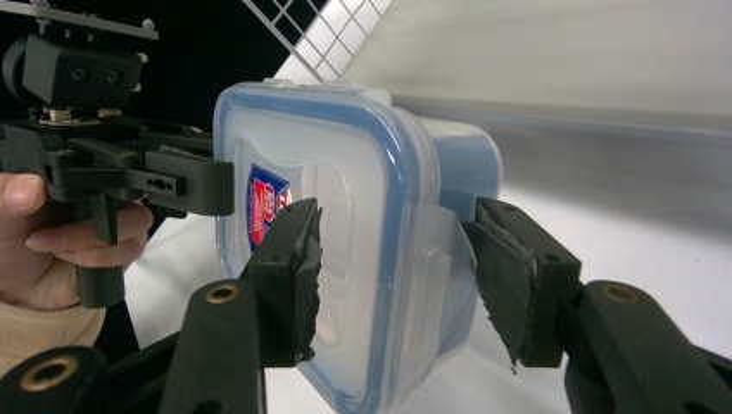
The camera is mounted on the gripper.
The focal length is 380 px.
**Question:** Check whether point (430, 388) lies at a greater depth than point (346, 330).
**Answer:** Yes

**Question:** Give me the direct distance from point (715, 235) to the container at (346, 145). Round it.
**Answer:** 6 inches

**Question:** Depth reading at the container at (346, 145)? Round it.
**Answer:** 3 inches

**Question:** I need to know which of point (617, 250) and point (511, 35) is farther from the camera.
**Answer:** Point (511, 35)

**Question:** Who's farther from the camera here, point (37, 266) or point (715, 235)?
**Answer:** Point (37, 266)

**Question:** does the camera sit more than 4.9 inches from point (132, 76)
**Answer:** Yes

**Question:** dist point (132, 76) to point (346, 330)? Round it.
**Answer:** 8 inches

